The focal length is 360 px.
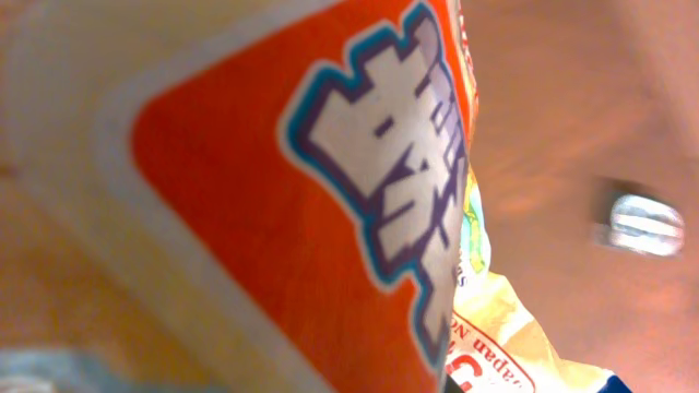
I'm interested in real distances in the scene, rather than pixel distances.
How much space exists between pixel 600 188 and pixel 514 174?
0.366ft

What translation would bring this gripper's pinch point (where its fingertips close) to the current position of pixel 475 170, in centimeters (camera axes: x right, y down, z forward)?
(13.8, -6.1, 28.2)

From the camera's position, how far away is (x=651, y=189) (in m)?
0.416

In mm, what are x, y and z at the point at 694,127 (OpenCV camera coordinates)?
(428, -84, 433)

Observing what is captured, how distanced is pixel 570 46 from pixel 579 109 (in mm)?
75

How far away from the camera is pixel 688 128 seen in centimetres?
43.3

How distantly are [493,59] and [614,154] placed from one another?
7.25 inches

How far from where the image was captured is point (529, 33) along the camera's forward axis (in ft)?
1.311

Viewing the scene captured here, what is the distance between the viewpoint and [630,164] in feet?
1.358

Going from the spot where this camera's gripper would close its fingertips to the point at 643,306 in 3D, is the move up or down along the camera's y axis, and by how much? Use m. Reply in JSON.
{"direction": "down", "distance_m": 0.092}

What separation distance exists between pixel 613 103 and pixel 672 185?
0.402ft

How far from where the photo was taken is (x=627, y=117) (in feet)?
1.372

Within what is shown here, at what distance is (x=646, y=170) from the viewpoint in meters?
0.417

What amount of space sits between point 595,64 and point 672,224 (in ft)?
0.690

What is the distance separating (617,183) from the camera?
40.8 centimetres

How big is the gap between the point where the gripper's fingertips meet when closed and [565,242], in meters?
0.381

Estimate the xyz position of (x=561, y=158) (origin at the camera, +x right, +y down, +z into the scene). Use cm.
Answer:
(24.3, -4.1, 39.6)

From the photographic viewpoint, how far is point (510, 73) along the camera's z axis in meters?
0.392

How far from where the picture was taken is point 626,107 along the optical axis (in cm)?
41.9

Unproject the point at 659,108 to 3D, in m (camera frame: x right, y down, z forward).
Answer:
(0.381, -0.105, 0.428)

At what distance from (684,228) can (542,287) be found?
8.13 inches
